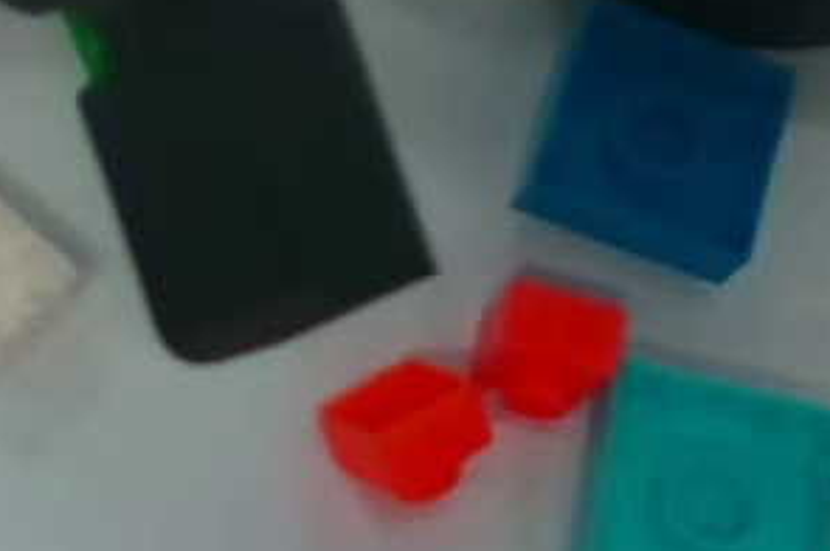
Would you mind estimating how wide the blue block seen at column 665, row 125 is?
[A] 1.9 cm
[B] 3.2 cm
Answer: B
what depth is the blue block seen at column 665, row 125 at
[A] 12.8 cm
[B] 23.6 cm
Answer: B
